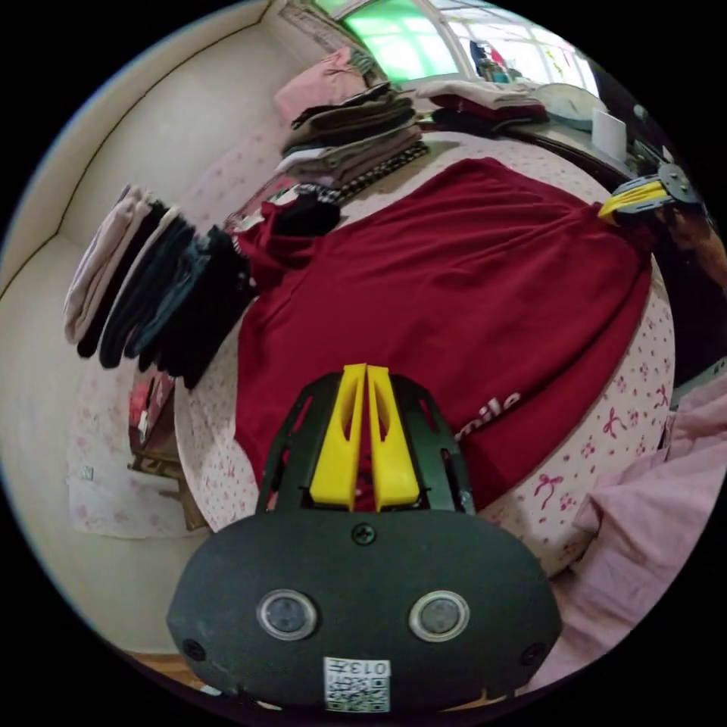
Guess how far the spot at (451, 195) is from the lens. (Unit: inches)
11.1 in
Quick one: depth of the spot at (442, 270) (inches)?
9.6 in
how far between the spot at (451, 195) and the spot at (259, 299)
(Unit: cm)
41.7 cm
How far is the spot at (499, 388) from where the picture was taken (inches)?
6.7 in
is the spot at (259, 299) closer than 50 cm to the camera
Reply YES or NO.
YES
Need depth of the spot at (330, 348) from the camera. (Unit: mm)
283 mm
